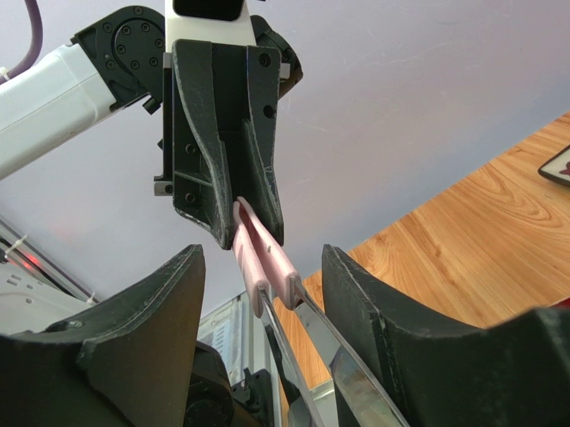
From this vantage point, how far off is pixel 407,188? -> About 64.6 cm.
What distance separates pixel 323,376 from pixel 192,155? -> About 34.2 cm.
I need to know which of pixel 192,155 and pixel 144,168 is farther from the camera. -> Pixel 144,168.
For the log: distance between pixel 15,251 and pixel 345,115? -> About 59.3 cm.
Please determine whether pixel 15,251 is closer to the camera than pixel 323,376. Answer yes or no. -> No.
